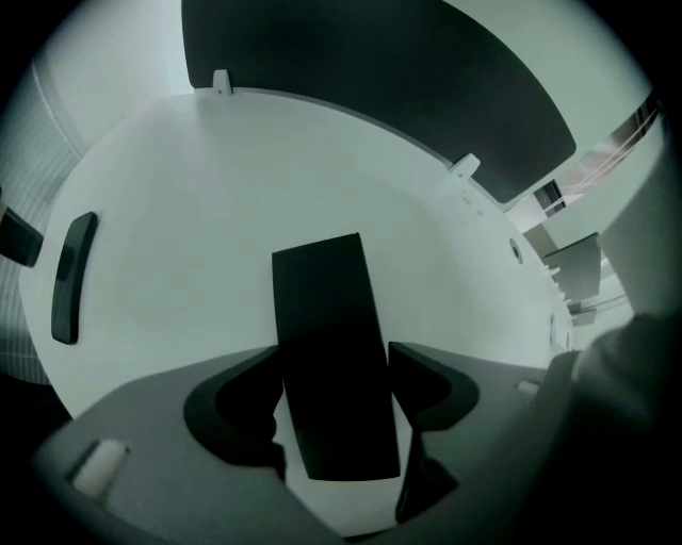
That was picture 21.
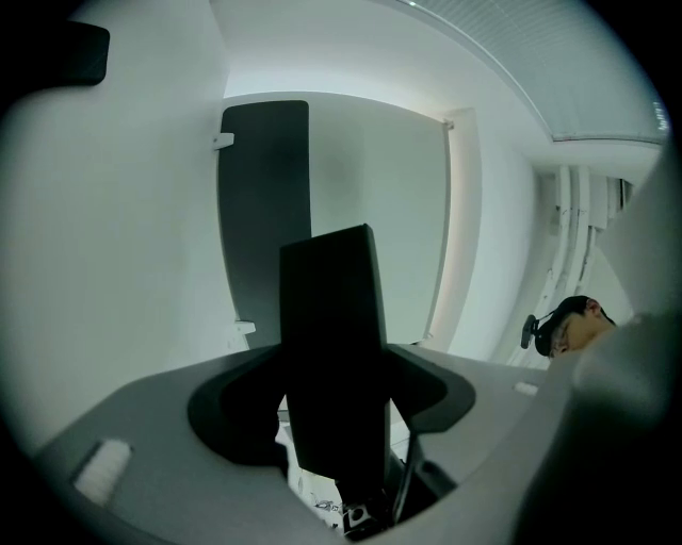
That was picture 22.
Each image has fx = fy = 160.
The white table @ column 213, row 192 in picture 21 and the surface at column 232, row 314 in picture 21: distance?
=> 11.5 centimetres
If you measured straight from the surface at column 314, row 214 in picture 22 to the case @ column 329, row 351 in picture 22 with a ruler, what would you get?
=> 50.9 centimetres
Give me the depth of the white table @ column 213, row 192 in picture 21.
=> 11.8 centimetres
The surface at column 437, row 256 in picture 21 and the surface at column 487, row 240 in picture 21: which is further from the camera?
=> The surface at column 487, row 240 in picture 21
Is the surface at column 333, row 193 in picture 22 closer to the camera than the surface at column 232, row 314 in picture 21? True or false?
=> False
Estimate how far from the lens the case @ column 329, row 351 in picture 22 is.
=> 9.3 centimetres
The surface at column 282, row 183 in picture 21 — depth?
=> 13.9 centimetres
